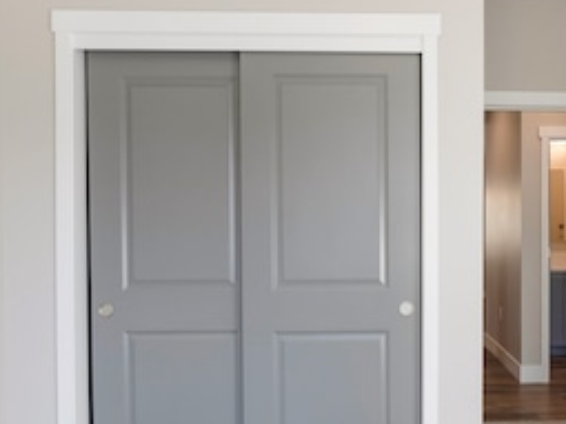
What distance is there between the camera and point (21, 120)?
286 cm

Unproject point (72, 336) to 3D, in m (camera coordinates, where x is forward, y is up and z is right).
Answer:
(2.77, -0.52, -0.83)

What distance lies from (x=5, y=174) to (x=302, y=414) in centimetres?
155

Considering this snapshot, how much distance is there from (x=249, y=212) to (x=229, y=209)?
105 mm

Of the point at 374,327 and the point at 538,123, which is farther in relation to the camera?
the point at 538,123

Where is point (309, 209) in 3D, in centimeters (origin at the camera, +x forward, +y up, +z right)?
(269, 0, 13)

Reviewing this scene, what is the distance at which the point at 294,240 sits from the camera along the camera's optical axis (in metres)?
2.70

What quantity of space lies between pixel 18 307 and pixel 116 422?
62 centimetres

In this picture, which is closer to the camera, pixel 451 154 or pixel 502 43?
pixel 451 154

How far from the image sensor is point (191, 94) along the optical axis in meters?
2.85

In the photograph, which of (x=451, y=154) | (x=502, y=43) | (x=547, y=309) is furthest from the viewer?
(x=547, y=309)

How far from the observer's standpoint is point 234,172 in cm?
280

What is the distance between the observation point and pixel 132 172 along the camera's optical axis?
2875 millimetres

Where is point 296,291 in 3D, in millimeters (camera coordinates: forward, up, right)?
(2685, -342, 70)

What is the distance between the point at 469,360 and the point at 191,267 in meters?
1.24

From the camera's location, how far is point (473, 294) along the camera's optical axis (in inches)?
97.6

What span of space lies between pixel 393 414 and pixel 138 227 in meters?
1.34

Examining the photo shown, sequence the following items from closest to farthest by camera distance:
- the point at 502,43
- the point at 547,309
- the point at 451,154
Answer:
the point at 451,154 < the point at 502,43 < the point at 547,309

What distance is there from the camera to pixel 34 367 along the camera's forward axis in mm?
2799

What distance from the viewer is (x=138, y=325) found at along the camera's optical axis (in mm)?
2845

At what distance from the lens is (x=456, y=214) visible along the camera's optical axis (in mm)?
2513

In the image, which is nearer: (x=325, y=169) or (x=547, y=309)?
(x=325, y=169)

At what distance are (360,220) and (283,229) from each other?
329 millimetres
